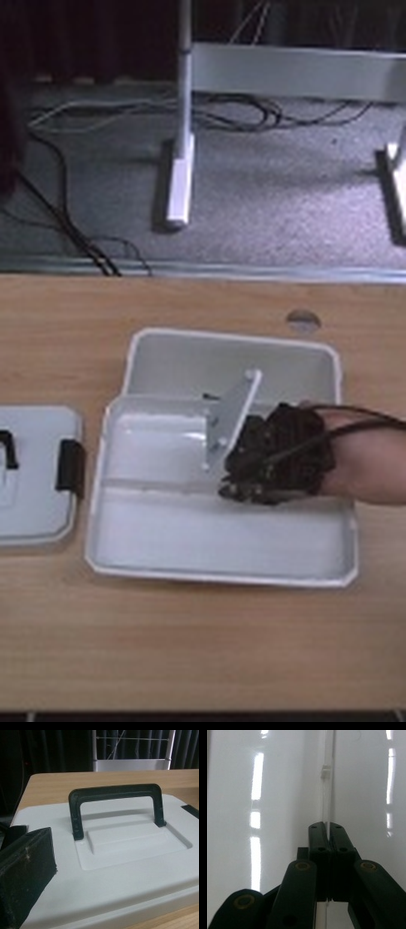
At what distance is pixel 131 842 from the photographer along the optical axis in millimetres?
181

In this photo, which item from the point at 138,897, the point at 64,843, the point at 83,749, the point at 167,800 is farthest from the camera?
the point at 83,749

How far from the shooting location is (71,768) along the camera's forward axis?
1.897m

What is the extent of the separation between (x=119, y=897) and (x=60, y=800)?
253 millimetres

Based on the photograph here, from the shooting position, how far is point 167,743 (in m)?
1.978

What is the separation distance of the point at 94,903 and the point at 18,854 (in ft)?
0.229

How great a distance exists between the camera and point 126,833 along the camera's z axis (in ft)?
0.632

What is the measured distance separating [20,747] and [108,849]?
155.6cm

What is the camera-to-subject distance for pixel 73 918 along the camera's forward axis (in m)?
0.120

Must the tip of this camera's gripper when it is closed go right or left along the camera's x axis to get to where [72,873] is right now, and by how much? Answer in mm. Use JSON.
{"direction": "left", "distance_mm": 45}

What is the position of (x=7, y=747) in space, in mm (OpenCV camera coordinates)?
(-686, -626, 1458)

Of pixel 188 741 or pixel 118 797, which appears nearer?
pixel 118 797

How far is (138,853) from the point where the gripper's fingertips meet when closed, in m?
0.060

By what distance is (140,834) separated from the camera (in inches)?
7.51

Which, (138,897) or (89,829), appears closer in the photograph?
(138,897)

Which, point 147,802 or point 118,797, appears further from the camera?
point 147,802

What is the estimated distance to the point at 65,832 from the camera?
0.198 metres

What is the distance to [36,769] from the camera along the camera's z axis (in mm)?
1630

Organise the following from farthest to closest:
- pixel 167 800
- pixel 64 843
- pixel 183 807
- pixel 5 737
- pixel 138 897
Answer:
pixel 5 737
pixel 167 800
pixel 183 807
pixel 64 843
pixel 138 897

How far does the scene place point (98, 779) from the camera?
18.02 inches

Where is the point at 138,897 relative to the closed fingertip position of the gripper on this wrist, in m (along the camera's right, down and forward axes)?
(0.004, 0.042, 0.017)

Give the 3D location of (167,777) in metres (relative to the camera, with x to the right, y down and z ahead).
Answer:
(0.191, -0.145, 0.481)

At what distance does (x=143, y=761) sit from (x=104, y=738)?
1.624ft

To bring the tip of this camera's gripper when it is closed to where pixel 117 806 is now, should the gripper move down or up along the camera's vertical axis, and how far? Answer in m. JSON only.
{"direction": "up", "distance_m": 0.040}

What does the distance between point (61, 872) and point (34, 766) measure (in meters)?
1.633

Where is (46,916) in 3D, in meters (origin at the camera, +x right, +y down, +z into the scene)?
(-0.032, 0.054, 0.117)

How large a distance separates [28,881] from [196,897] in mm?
131
